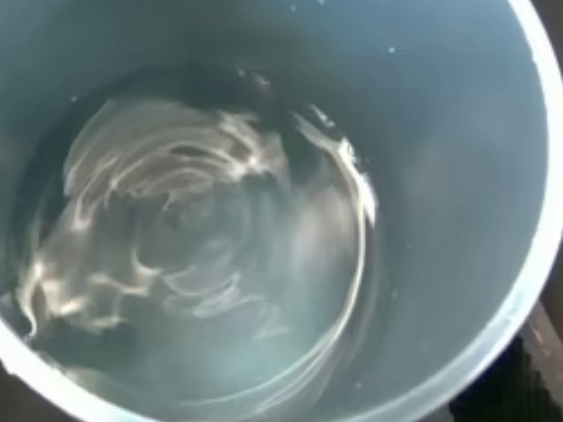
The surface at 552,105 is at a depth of 3.4 in.
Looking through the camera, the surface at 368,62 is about 4.7 in away.
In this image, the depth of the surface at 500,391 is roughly 3.8 in.
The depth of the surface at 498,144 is 3.9 in.
